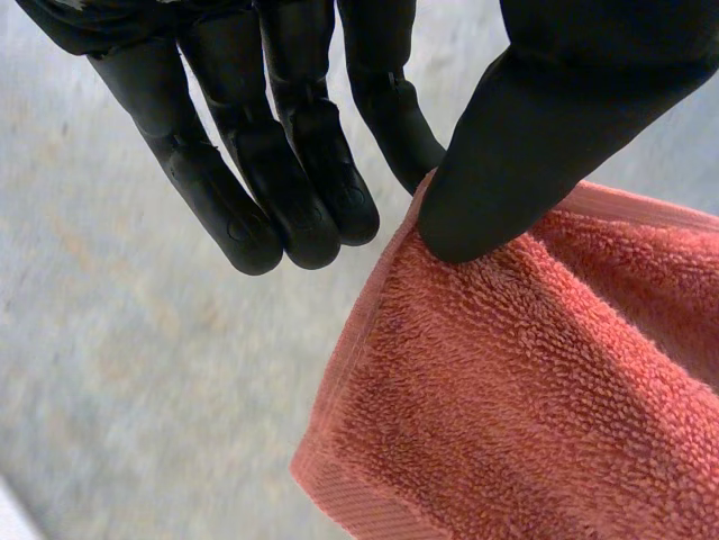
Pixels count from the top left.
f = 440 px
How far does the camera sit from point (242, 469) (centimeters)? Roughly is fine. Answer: Its depth is about 62 cm.
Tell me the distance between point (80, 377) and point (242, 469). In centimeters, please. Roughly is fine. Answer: roughly 26 cm
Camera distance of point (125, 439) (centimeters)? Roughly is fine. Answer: 60 cm, roughly.
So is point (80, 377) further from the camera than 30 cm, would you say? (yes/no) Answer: Yes.
